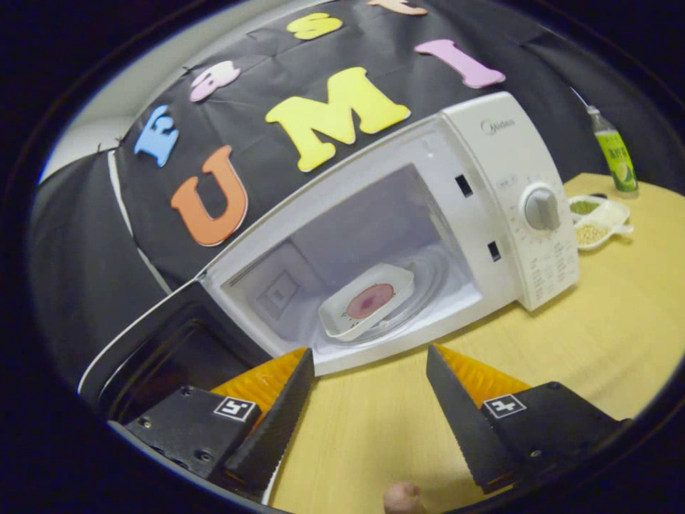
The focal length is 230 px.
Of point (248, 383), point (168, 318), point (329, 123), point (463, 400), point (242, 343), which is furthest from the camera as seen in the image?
point (329, 123)

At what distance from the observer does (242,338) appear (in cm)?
26.5

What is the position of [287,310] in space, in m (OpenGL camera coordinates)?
(-0.104, -0.111, -0.407)

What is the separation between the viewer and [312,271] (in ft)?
1.85

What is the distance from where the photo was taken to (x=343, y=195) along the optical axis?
0.20 meters

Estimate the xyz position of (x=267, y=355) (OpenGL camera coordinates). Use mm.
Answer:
(-106, -152, -279)

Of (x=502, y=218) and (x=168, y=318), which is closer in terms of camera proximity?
(x=502, y=218)

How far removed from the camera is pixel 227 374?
0.23 meters

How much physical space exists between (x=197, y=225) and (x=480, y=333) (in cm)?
74.4

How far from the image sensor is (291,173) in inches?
23.42

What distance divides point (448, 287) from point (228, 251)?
283mm

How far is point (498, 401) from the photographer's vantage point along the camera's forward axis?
58 mm

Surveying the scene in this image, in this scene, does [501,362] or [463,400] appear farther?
[501,362]

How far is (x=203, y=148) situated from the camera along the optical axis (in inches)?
21.88

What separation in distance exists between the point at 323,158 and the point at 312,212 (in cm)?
39.7

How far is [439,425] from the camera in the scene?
144 mm

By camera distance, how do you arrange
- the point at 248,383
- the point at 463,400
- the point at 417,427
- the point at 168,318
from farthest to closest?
the point at 168,318
the point at 417,427
the point at 248,383
the point at 463,400

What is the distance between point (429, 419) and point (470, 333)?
12.8 centimetres

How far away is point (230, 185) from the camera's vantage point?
1.911 feet

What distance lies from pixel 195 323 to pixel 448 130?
348 millimetres

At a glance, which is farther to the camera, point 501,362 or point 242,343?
point 242,343

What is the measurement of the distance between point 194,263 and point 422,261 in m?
0.65

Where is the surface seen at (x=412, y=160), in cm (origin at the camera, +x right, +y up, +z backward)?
(5.8, 9.5, -17.4)
